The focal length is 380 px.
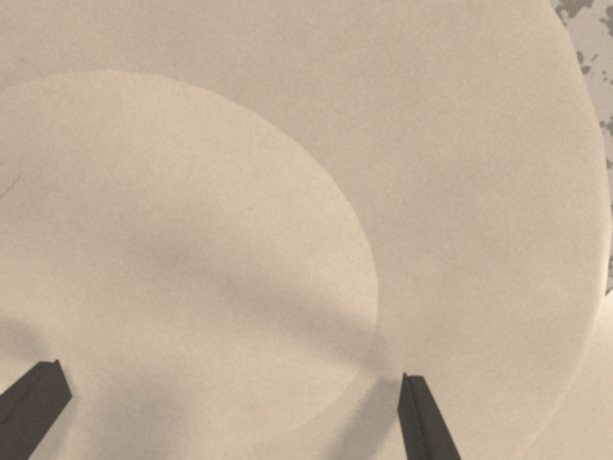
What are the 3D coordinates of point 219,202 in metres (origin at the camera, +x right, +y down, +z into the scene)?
(-0.023, -0.007, 0.099)

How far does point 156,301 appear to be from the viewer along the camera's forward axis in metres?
0.114

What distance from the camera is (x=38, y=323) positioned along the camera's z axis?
118 mm

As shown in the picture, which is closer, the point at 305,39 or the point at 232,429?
the point at 305,39

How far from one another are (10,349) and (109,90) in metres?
0.095

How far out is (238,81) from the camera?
0.084m

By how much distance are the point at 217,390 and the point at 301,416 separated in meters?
0.031

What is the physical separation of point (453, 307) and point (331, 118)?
0.199 ft

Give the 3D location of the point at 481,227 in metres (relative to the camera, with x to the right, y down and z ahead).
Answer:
(0.042, -0.001, 0.090)

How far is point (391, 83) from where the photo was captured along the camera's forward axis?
0.254 feet

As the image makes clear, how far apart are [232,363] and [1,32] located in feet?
0.342

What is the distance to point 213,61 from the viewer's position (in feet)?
0.270

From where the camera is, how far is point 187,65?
0.083 m

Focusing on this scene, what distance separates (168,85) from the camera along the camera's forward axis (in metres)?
0.087

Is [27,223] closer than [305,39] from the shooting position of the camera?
No

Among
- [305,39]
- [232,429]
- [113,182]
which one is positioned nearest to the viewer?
[305,39]

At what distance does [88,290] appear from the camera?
0.113 m

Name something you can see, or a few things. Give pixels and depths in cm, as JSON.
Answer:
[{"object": "plate", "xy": [296, 222], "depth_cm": 10.1}]
